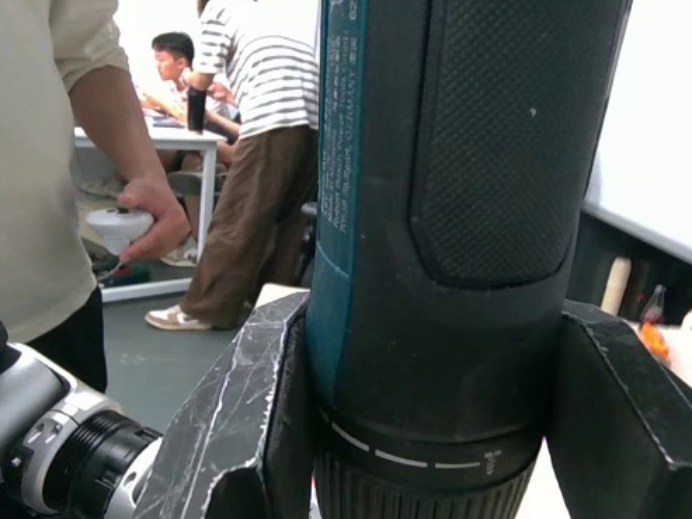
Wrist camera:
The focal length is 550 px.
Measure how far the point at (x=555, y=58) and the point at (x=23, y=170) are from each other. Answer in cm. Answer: 66.9
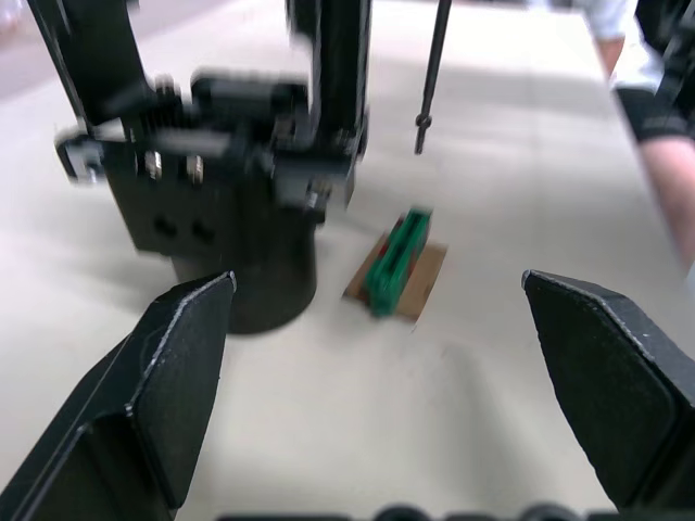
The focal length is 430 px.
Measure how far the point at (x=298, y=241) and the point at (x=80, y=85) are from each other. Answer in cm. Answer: 6.6
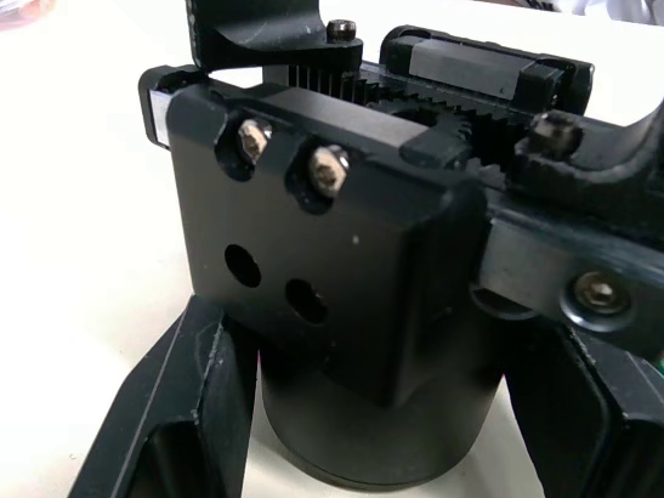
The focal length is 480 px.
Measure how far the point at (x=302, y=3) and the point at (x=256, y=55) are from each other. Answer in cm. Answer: 1.3
